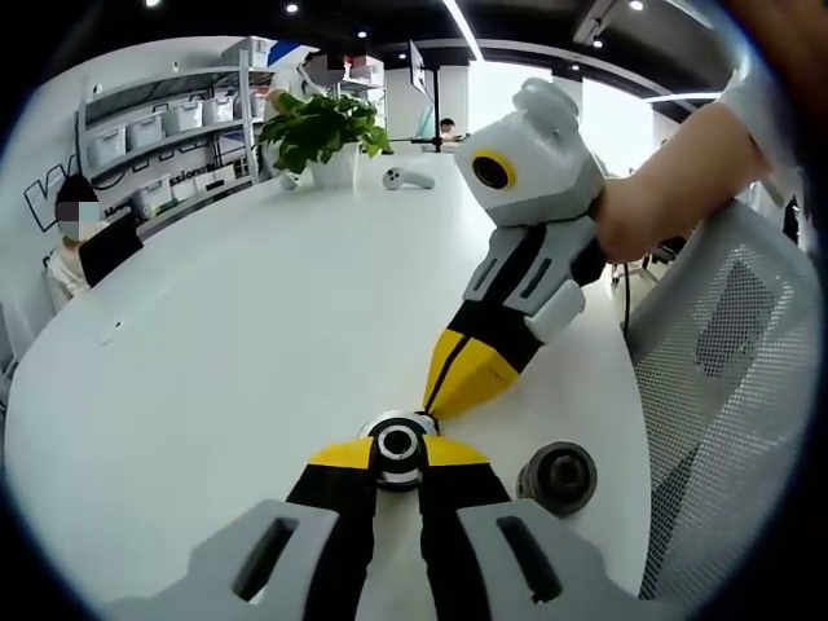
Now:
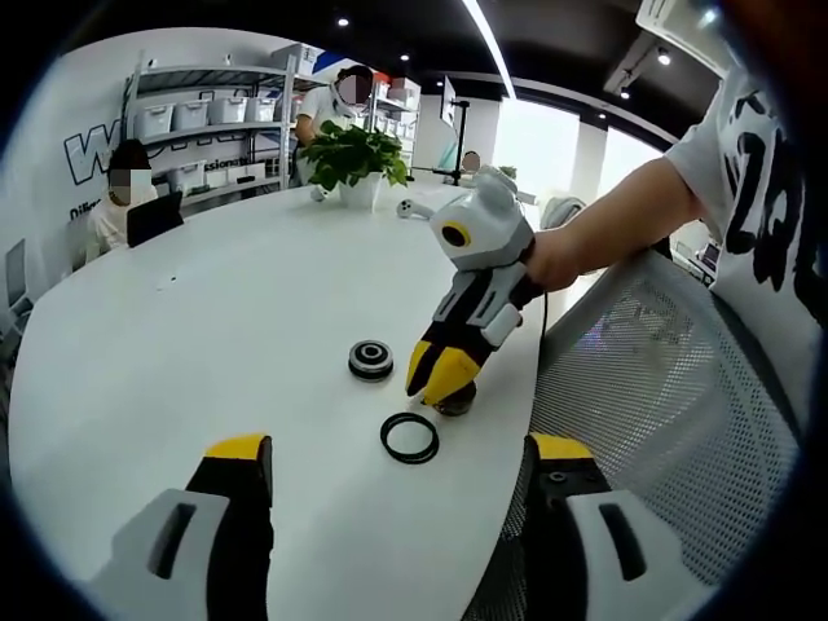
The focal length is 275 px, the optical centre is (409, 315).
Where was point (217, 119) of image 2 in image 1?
[174, 129]
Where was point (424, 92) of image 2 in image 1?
[388, 67]
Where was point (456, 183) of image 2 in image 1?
[438, 149]
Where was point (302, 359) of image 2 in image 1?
[282, 451]
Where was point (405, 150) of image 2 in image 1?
[379, 122]
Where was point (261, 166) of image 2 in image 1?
[230, 168]
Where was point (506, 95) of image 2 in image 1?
[473, 58]
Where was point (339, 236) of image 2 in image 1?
[317, 222]
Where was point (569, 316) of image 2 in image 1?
[658, 296]
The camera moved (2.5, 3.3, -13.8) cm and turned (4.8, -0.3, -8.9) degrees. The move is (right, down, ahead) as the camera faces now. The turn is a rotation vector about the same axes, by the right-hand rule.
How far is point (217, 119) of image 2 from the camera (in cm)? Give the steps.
Match in image 1: (174, 129)
Lens distortion: too large to triangulate
Depth ≈ 127.3 cm
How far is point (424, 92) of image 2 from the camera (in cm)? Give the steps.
Match in image 1: (388, 67)
Lens distortion: too large to triangulate
Depth ≈ 420.6 cm
